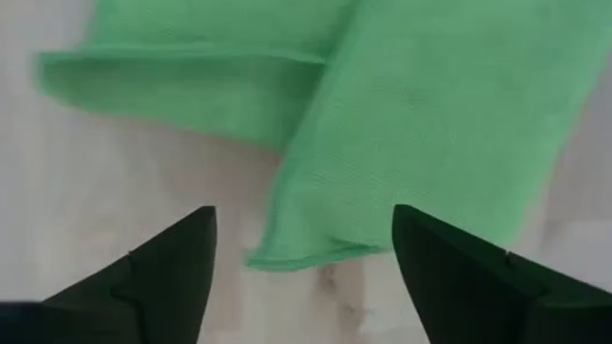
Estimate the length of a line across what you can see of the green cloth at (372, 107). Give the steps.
Physical size ~ 20.0 cm
Opposite edges: (80, 107), (579, 107)
Size in the image = 579 - 80 = 499 px
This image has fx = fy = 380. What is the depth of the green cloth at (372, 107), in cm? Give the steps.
Distance from the camera = focal length * physical size / size in the image = 380 * 20.0 / 499 = 15.2 cm
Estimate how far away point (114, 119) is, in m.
0.156
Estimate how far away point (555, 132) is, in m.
0.154
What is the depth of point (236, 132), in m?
0.155
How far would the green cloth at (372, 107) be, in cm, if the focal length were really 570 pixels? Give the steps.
Distance from the camera = focal length * physical size / size in the image = 570 * 20.0 / 499 = 22.8 cm
